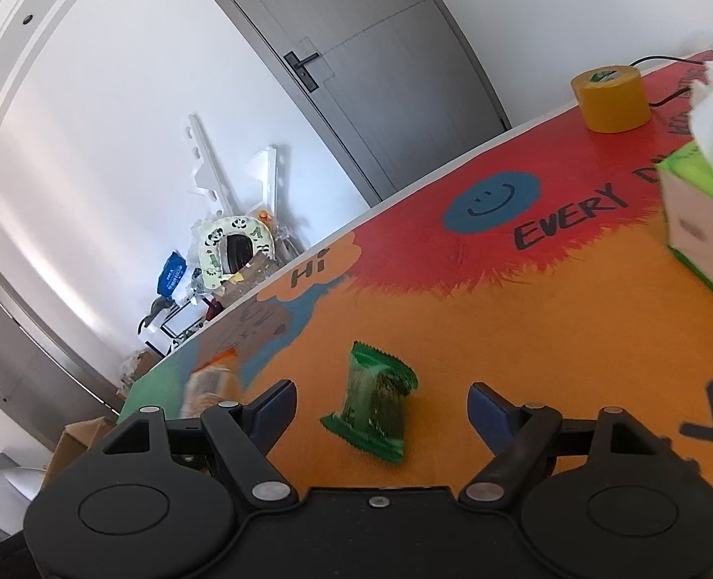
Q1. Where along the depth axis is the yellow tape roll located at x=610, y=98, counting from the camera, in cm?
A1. Roughly 23.9 cm.

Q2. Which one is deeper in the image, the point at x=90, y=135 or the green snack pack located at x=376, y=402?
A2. the point at x=90, y=135

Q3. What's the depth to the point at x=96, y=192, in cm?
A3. It's 167.7 cm away.

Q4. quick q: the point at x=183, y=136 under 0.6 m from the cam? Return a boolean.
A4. false

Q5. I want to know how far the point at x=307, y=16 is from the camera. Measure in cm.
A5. That's 131.6 cm.

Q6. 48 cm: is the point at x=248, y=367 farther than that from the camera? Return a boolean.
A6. false

